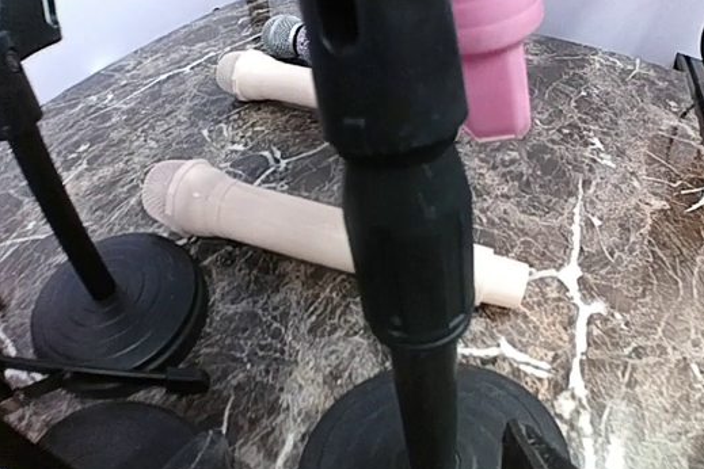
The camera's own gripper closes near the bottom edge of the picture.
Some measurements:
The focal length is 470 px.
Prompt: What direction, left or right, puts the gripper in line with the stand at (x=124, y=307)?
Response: Left.

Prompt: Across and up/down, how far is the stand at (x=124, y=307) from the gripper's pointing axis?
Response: 12.5 cm left and 5.1 cm down.

